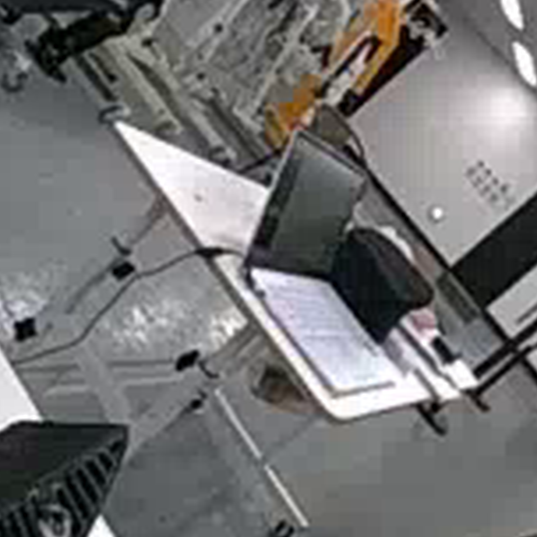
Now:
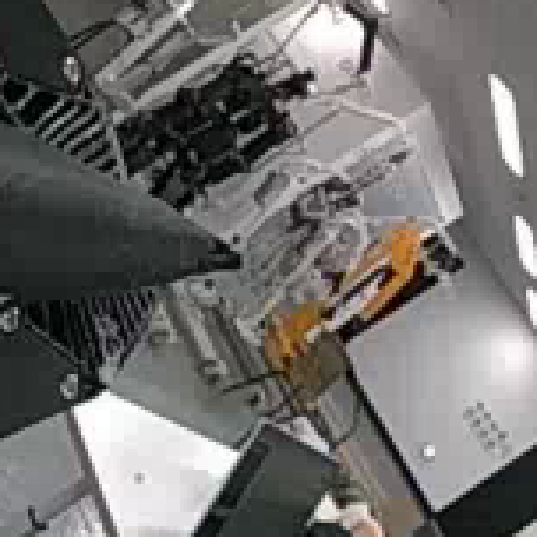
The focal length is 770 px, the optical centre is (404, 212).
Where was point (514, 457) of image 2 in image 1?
[517, 207]
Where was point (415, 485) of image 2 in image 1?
[428, 244]
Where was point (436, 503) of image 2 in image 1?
[450, 258]
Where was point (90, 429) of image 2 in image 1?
[148, 160]
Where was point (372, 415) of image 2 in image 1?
[379, 187]
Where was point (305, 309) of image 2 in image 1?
[298, 89]
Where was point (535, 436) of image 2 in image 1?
[535, 184]
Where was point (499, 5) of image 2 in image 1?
out of view
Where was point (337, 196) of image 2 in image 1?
out of view
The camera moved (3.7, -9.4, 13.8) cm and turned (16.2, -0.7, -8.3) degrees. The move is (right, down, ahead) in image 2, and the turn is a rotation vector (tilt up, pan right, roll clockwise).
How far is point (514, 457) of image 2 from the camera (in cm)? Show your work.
Same point in image 1: (517, 207)
Lens distortion: small
Corrected for the turn = (517, 207) rotated by (-16.2, 0.7, 8.3) degrees = (515, 448)
Parallax in y = 448 - 457 = -9 px, too small to triangulate
Estimated depth ≈ 858.5 cm
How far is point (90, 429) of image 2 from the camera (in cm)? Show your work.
Same point in image 1: (148, 160)
Lens distortion: small
Corrected for the turn = (148, 160) rotated by (-16.2, 0.7, 8.3) degrees = (149, 343)
Parallax in y = 343 - 429 = -86 px
Pixels from centre = 343 - 212 = 131 px
Depth = (focal length * move down - pixels from centre * move ahead) / parallax = (770 * (-9.4) - 131 * 13.8) / (-86) = (-7238 - 1807.8) / (-86) = -9045.8 / (-86) = 105.2 cm
